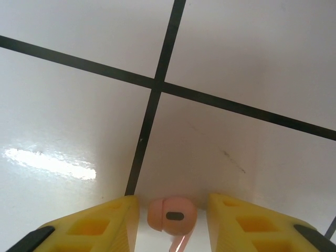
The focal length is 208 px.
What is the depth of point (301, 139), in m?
0.087
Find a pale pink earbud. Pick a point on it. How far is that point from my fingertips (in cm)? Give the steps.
Where the fingertips would meet: at (172, 204), depth ≈ 9.3 cm
Pale pink earbud: at (173, 214), depth ≈ 8.4 cm
Forward = object depth - fingertip depth = 8.4 - 9.3 = -0.9 cm
Right of the fingertips ≈ 0.0 cm
Down from the fingertips ≈ 0.1 cm
Distance = sqrt(forward^2 + right^2 + down^2) = sqrt((-0.9)^2 + 0.0^2 + 0.1^2) = 0.9 cm
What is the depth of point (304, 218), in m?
0.099
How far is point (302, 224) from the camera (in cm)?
6.3
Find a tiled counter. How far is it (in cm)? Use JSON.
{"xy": [79, 116], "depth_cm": 8.2}
